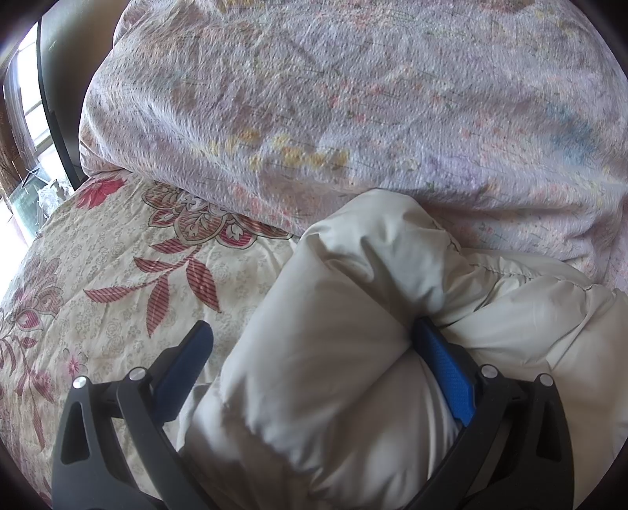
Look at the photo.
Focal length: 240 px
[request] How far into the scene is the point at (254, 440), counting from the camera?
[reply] 6.2 centimetres
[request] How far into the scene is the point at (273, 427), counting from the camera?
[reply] 6.4 centimetres
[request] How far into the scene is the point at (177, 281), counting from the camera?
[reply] 13.0 centimetres
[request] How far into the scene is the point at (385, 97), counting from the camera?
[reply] 10.7 centimetres
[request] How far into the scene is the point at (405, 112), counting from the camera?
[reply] 10.7 centimetres
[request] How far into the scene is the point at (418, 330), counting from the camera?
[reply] 10.2 centimetres
